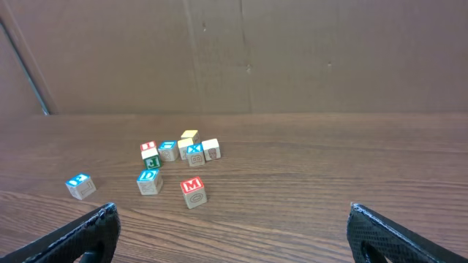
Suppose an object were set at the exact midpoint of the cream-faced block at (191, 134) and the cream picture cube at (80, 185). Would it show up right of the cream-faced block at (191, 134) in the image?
no
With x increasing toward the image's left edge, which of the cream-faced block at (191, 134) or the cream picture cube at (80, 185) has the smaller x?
the cream-faced block
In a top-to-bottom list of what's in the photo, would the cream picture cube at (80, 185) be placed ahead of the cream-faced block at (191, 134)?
no
